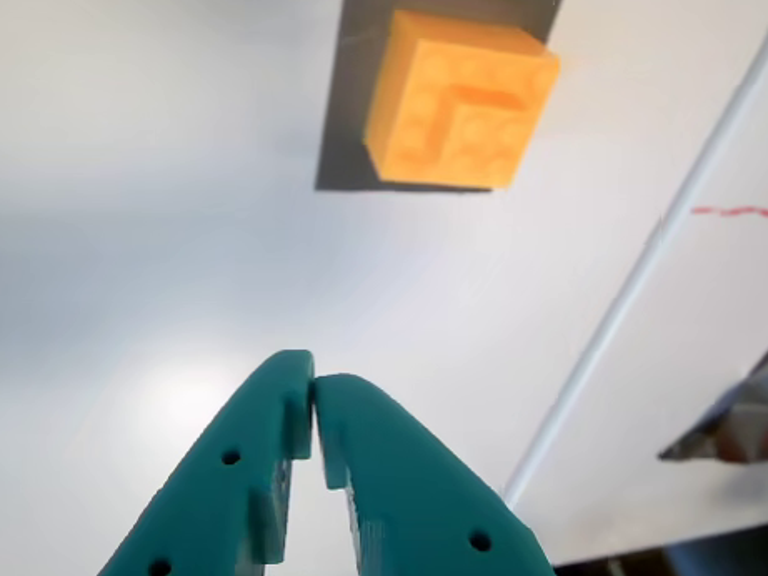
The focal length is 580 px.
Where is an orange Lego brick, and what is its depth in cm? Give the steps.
Location: (462, 92)
Opposite edges: (449, 185), (474, 22)
Size in the image = √((474 - 449)² + (185 - 22)²) = 165 px
True size ≈ 3.4 cm
Depth = focal length × true size / size in the image = 580 × 3.4 / 165 = 12.0 cm
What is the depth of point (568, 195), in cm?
16.3
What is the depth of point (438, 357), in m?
0.20
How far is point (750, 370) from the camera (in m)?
0.24
